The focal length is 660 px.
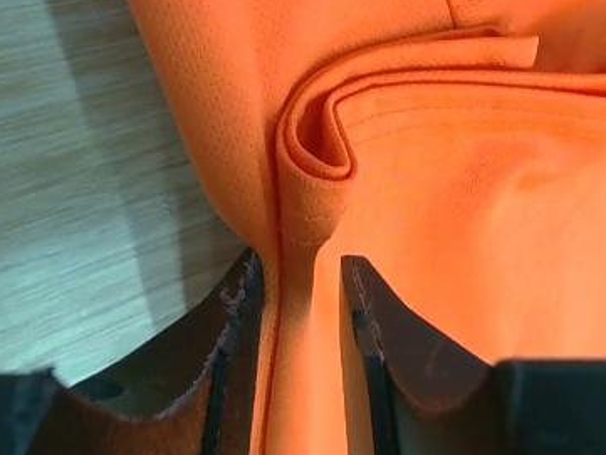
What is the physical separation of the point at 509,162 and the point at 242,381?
0.426ft

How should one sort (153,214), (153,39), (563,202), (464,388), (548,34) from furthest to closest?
1. (563,202)
2. (548,34)
3. (153,214)
4. (153,39)
5. (464,388)

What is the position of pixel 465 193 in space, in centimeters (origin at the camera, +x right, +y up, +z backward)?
(5.0, 1.0, -20.0)

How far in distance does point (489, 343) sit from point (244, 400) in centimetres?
16.1

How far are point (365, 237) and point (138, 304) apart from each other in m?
0.065

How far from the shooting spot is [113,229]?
162mm

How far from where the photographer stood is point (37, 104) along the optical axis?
0.458 feet

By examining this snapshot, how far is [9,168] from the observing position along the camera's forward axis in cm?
14.2

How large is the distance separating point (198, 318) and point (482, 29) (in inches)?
4.79

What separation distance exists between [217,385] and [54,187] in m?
0.089

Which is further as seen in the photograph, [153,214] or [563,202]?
[563,202]

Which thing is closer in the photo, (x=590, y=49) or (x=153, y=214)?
(x=153, y=214)

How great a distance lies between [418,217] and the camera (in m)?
0.199

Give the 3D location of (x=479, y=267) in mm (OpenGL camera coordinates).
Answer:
(59, -13, -219)

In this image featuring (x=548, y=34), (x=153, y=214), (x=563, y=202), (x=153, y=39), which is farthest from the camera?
(x=563, y=202)

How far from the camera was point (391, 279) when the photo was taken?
0.205 metres

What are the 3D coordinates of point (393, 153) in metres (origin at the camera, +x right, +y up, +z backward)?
(0.025, 0.020, -0.180)

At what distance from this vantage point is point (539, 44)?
194 mm

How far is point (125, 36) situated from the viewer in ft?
0.471

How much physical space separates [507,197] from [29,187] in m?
0.141

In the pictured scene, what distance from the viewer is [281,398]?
0.183 meters

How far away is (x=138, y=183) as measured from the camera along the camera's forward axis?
160 millimetres

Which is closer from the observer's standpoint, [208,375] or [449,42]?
[208,375]
